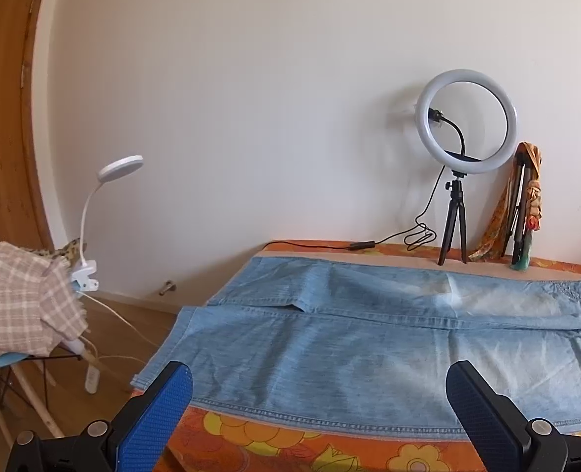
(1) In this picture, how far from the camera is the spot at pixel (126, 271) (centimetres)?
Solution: 121.5
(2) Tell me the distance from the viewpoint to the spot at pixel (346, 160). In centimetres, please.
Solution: 77.1
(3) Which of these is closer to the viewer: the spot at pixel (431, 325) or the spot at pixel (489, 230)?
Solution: spot at pixel (431, 325)
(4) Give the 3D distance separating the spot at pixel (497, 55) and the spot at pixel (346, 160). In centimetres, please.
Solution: 51.3
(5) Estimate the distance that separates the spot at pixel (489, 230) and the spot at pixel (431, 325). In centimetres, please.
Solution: 41.9
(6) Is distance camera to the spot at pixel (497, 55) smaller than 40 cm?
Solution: No
